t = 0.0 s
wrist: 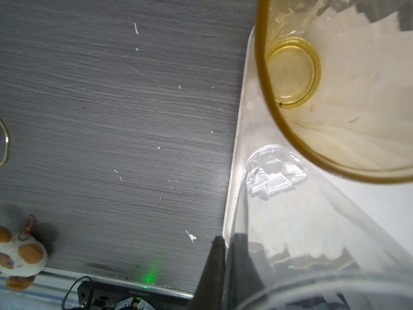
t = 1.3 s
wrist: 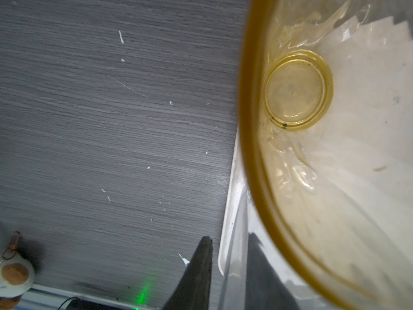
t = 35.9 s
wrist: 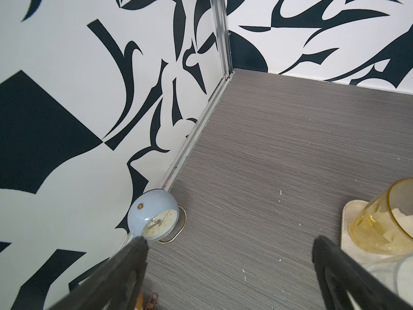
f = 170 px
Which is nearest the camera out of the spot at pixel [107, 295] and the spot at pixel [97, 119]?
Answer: The spot at pixel [107, 295]
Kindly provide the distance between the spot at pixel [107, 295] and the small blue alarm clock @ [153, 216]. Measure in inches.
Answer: 9.9 inches
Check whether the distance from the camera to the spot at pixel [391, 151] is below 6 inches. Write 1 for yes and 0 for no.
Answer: 0
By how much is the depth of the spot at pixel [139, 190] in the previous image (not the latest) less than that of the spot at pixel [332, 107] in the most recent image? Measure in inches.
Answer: 9.0 inches
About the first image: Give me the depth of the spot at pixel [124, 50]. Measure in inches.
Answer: 7.5 inches
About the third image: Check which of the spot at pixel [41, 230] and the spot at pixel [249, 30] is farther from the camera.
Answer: The spot at pixel [249, 30]
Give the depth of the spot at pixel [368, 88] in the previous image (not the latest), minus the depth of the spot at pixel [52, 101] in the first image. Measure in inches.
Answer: -3.9 inches
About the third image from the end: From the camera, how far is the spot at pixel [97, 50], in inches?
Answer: 7.7 inches
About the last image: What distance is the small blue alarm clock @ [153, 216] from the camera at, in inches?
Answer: 12.2 inches
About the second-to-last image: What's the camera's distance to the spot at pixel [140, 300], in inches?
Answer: 10.8 inches
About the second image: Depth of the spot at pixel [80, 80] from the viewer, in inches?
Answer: 7.2 inches
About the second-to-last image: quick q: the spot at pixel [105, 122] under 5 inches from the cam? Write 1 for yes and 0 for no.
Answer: 0
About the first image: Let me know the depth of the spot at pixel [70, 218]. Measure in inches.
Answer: 11.0 inches
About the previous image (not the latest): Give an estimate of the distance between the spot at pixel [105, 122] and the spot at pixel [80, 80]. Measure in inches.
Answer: 1.6 inches
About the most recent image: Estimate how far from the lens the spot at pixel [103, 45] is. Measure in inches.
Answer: 10.9 inches
